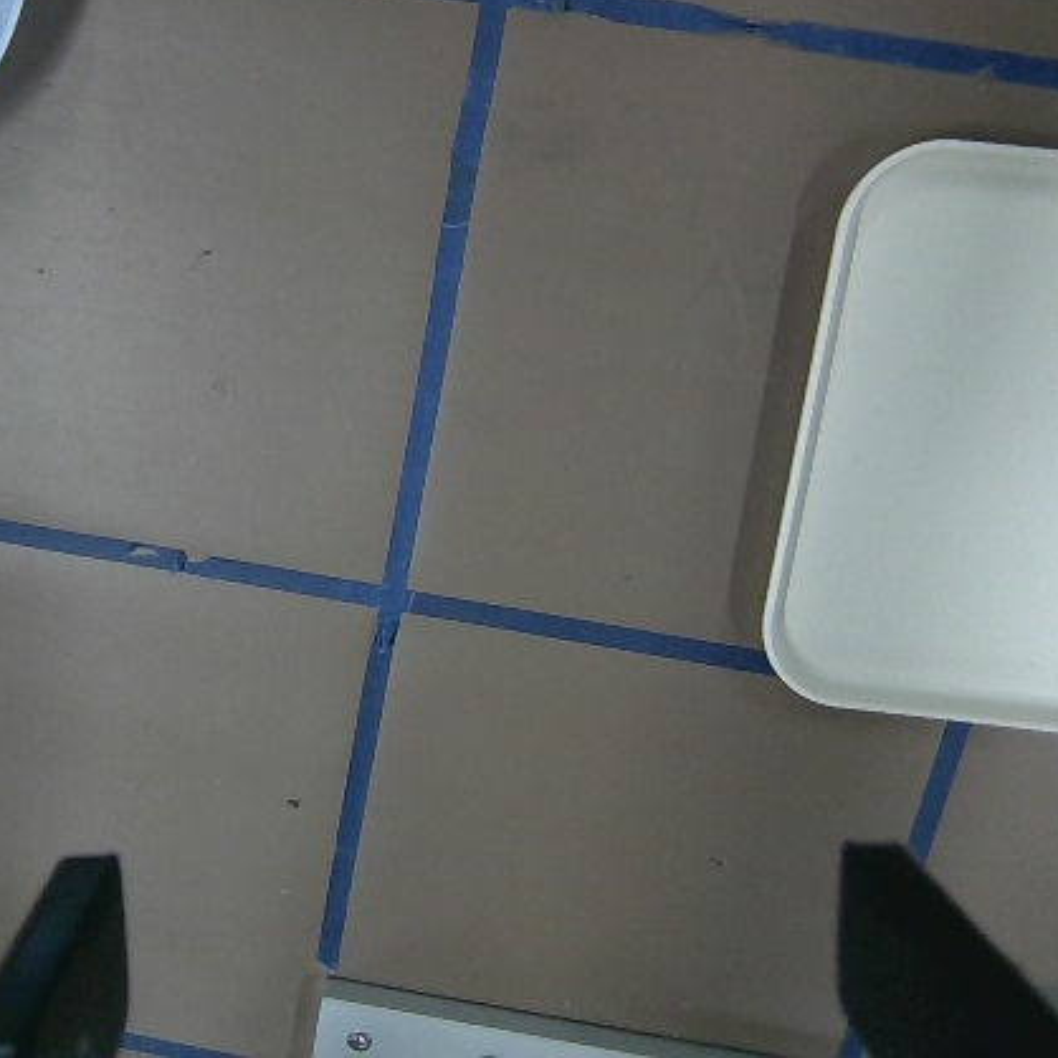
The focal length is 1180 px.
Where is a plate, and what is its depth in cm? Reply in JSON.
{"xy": [985, 540], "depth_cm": 45.8}
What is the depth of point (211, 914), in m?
0.536
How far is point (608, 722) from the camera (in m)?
0.494
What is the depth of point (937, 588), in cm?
46.4
